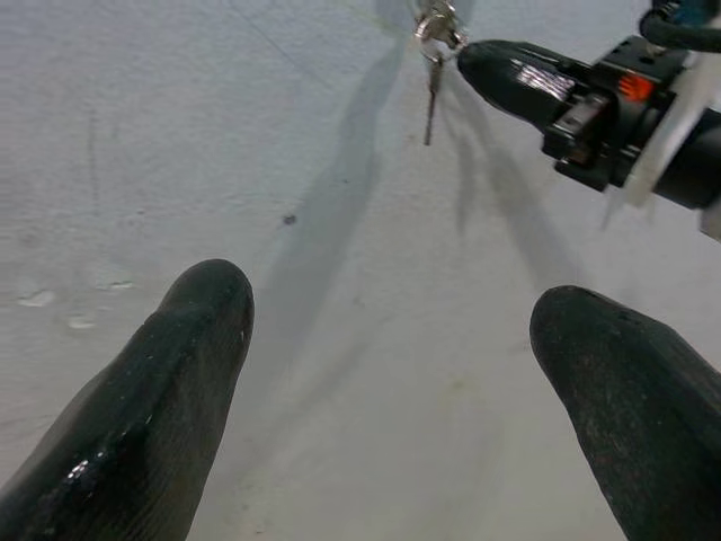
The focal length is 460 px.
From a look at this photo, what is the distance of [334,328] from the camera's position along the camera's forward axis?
32.4 centimetres

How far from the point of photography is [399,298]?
1.090 feet

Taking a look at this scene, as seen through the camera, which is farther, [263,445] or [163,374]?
[263,445]

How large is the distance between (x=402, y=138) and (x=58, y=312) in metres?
0.220

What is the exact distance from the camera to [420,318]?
347mm

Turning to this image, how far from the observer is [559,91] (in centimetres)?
20.7

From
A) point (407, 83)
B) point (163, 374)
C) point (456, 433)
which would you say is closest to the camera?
point (163, 374)

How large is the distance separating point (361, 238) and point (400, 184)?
4.3 centimetres

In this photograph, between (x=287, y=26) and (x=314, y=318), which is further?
(x=314, y=318)

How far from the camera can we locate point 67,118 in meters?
0.213

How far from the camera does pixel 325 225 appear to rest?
286 millimetres

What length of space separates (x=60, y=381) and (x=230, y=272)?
0.239 metres

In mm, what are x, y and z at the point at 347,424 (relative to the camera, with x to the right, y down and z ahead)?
(-14, 124, 371)

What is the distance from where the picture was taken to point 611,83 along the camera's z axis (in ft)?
0.643

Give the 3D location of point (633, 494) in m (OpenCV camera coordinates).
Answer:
(0.041, 0.034, 0.070)

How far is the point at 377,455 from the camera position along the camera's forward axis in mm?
401

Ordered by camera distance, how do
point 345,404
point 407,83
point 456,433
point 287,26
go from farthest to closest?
point 456,433
point 345,404
point 407,83
point 287,26

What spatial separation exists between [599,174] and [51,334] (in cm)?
29.9

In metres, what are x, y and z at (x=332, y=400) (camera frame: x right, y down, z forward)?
(-0.025, 0.099, 0.353)

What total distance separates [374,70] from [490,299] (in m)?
0.198

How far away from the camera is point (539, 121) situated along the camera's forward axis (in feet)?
0.714

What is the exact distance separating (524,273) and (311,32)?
237mm

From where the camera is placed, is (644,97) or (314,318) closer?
(644,97)
